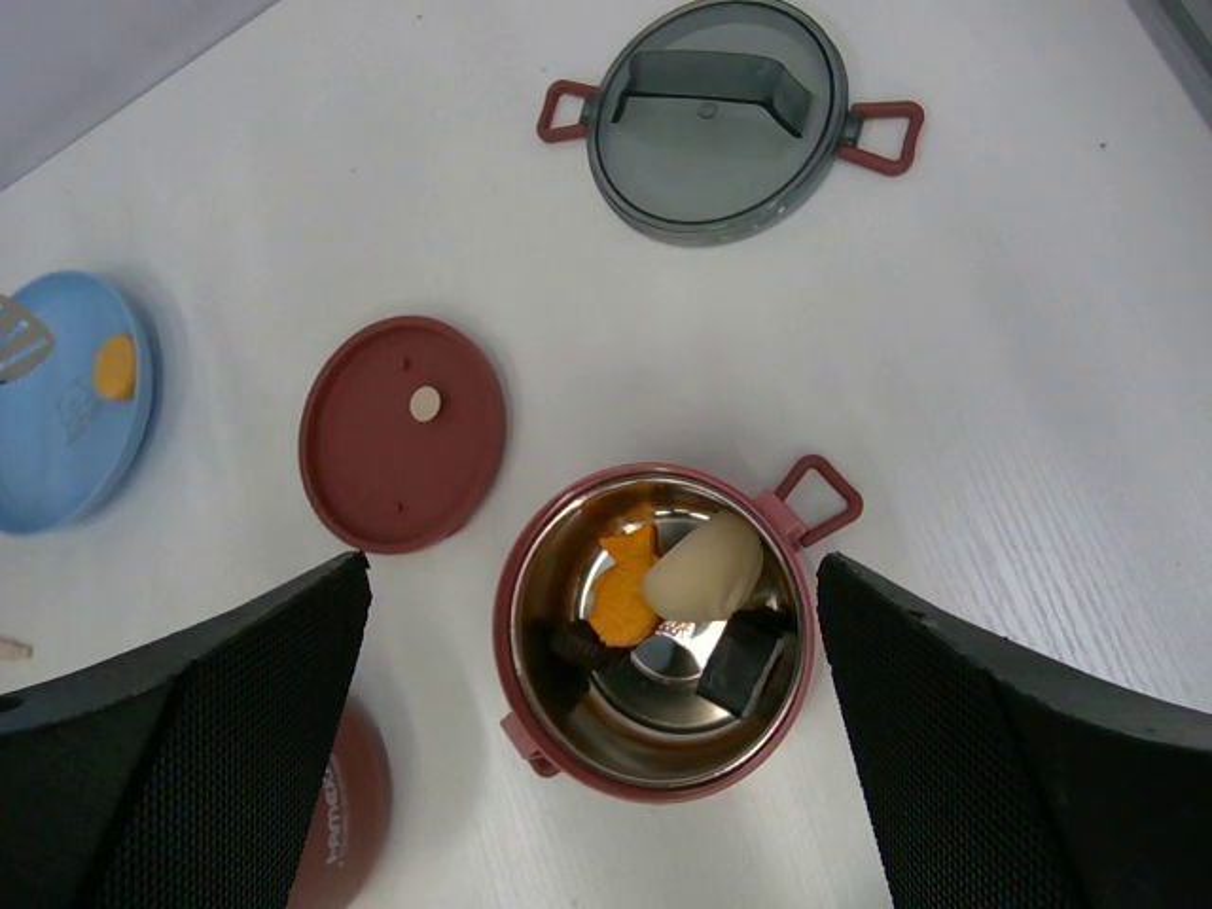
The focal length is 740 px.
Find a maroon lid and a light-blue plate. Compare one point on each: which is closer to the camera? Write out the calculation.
Maroon lid: pixel (392, 478), depth ≈ 45.0 cm
Light-blue plate: pixel (69, 444), depth ≈ 55.1 cm
Depths: 45.0 < 55.1
Closer to the camera: maroon lid
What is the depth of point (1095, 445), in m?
0.33
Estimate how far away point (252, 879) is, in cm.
9.9
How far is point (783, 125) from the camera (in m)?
0.37
